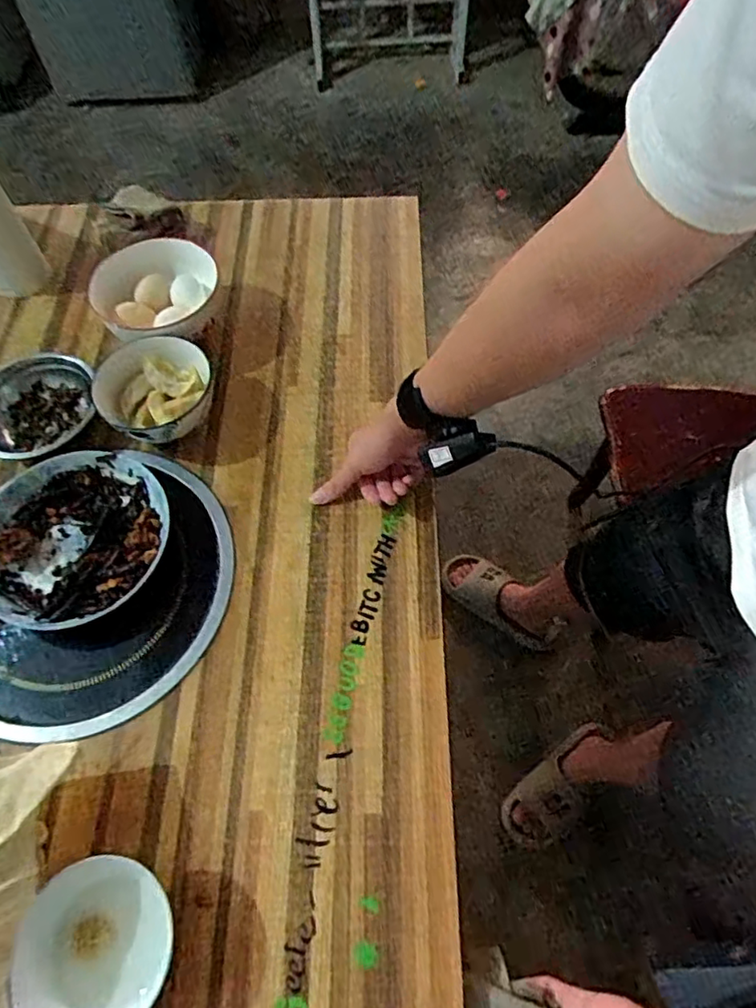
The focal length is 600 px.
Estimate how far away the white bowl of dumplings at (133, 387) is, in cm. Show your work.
Endpoints: (91, 391), (212, 391)
Actual size ≈ 14.0 cm
Size in pixels = 212 − 91 = 121 px
Depth = focal length × actual size ÷ size in pixels = 600 × 14.0 ÷ 121 = 69.4 cm
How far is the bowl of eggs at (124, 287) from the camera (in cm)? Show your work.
Endpoints: (88, 289), (217, 289)
Actual size ≈ 16.0 cm
Size in pixels = 217 − 88 = 129 px
Depth = focal length × actual size ÷ size in pixels = 600 × 16.0 ÷ 129 = 74.4 cm
